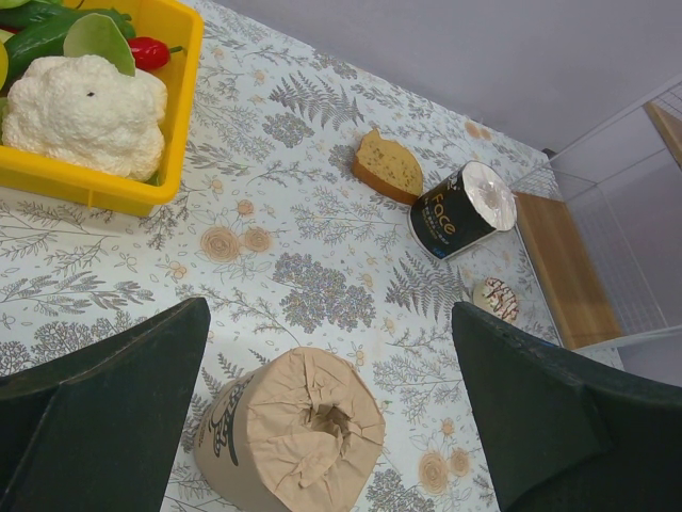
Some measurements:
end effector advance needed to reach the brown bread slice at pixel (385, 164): 381 millimetres.
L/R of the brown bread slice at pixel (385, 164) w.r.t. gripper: Right.
